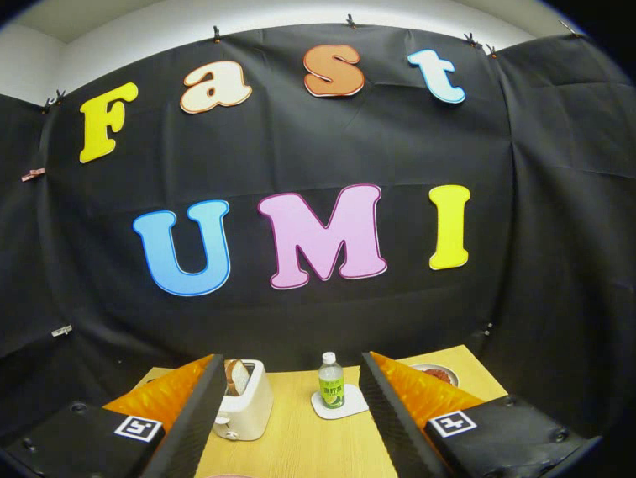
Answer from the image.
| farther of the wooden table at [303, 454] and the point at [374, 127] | The point at [374, 127] |
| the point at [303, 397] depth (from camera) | 668 mm |
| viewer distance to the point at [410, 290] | 858 mm |
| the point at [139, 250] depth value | 763 mm |
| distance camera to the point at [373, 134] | 784 mm |
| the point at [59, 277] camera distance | 697 mm |
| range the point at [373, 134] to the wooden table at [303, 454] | 998 mm |
